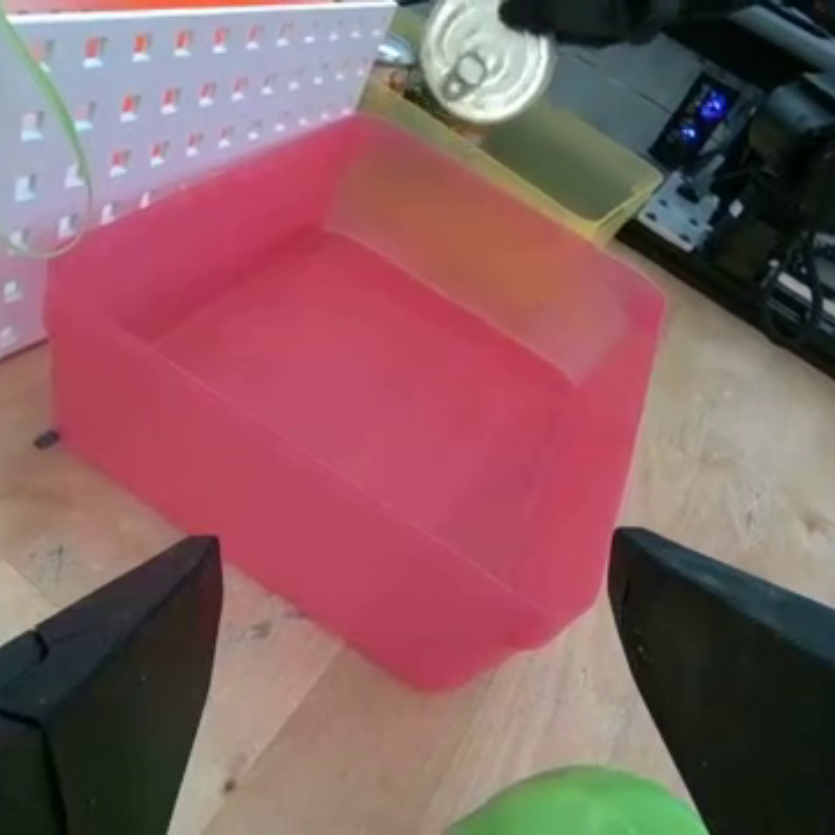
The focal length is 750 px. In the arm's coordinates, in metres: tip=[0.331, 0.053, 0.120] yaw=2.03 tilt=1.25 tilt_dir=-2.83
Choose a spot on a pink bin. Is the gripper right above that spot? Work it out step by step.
Pink bin: pixel (353, 349)
Spot straight below the gripper: below the picture
Gap right in the picture ≈ 0.043 m
Gap up in the picture ≈ 0.227 m
Picture right, in the arm's axes = (cos(yaw), sin(yaw)) = (cos(2.03), sin(2.03)) = (-0.443, 0.896)
Picture up, in the arm's axes = (-sin(yaw), cos(yaw)) = (-0.896, -0.443)
Move = gap right × picture right + gap up × picture up = 0.043 × (-0.443, 0.896) + 0.227 × (-0.896, -0.443) = (-0.222, -0.062) m
New position = tip + move = (0.331, 0.053) + (-0.222, -0.062) = (0.109, -0.009) m
Length of the move = √((-0.222)² + (-0.062)²) = 0.230 m
Lined up (within 0.02 m)? 0.230 ≥ 0.02, so no
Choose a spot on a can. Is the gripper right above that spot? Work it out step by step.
Can: pixel (488, 61)
Spot straight below the gripper: below the picture
Gap right in the picture ≈ 0.082 m
Gap up in the picture ≈ 0.396 m
Picture right, in the arm's axes = (cos(yaw), sin(yaw)) = (cos(2.03), sin(2.03)) = (-0.443, 0.896)
Picture up, in the arm's axes = (-sin(yaw), cos(yaw)) = (-0.896, -0.443)
Move = gap right × picture right + gap up × picture up = 0.082 × (-0.443, 0.896) + 0.396 × (-0.896, -0.443) = (-0.391, -0.102) m
New position = tip + move = (0.331, 0.053) + (-0.391, -0.102) = (-0.060, -0.049) m
Length of the move = √((-0.391)² + (-0.102)²) = 0.404 m
Lined up (within 0.02 m)? 0.404 ≥ 0.02, so no
